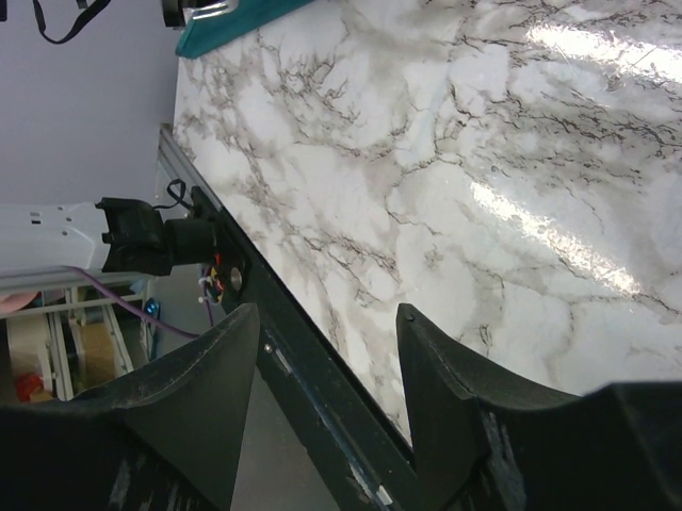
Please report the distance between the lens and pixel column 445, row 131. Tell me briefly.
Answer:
Pixel column 445, row 131 is at a depth of 26.9 cm.
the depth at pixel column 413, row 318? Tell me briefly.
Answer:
Pixel column 413, row 318 has a depth from the camera of 12.4 cm.
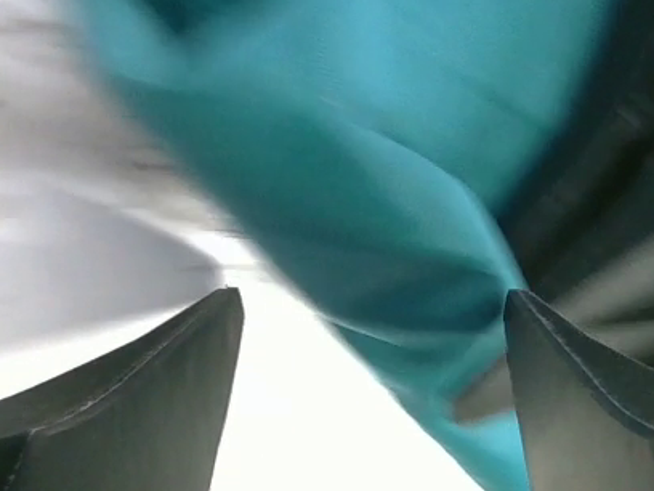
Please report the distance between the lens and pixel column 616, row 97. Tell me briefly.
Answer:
Pixel column 616, row 97 is at a depth of 15.9 cm.
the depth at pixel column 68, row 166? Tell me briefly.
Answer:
Pixel column 68, row 166 has a depth from the camera of 12.7 cm.
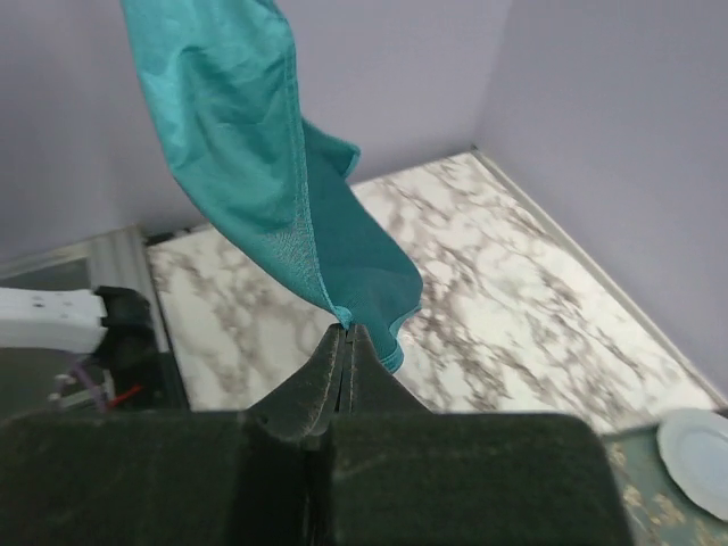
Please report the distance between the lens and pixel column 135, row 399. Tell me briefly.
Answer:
Pixel column 135, row 399 is at a depth of 61.7 cm.
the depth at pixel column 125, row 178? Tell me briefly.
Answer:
Pixel column 125, row 178 has a depth from the camera of 73.6 cm.
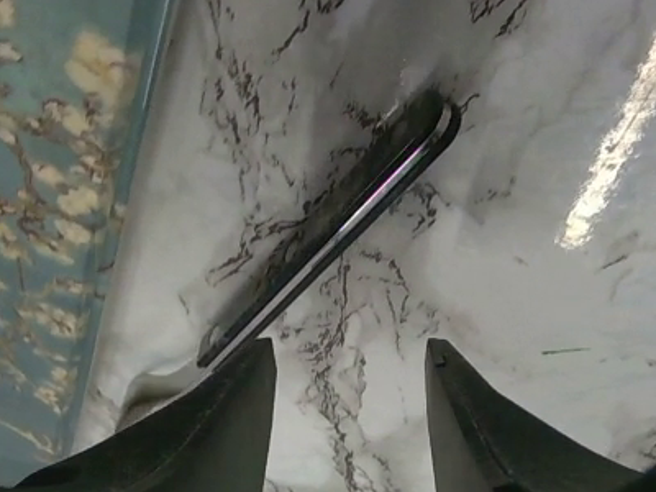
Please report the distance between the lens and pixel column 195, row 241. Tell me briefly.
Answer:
Pixel column 195, row 241 is at a depth of 18.5 cm.
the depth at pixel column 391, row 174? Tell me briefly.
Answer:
Pixel column 391, row 174 has a depth from the camera of 14.8 cm.
